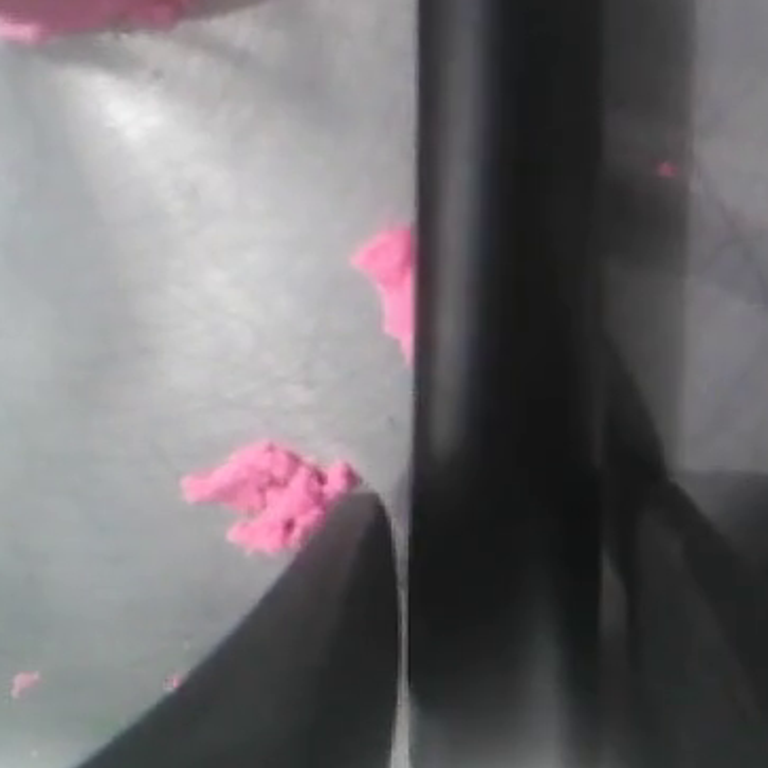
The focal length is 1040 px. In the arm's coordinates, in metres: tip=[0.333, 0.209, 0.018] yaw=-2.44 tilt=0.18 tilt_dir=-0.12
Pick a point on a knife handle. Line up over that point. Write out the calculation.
Knife handle: pixel (504, 316)
Going straight down, the gripper lands at: (505, 643)
Gap right in the picture ≈ -0.001 m
Gap up in the picture ≈ 0.039 m
Picture right, in the arm's axes = (cos(yaw), sin(yaw)) = (cos(-2.44), sin(-2.44)) = (-0.764, -0.645)
Picture up, in the arm's axes = (-sin(yaw), cos(yaw)) = (0.645, -0.764)
Move = gap right × picture right + gap up × picture up = -0.001 × (-0.764, -0.645) + 0.039 × (0.645, -0.764) = (0.026, -0.029) m
Goal = tip + move = (0.333, 0.209) + (0.026, -0.029) = (0.359, 0.180) m
Distance to move = √(0.026² + (-0.029)²) = 0.039 m
Lined up before the move (within 0.02 m)? 0.039 ≥ 0.02, so no
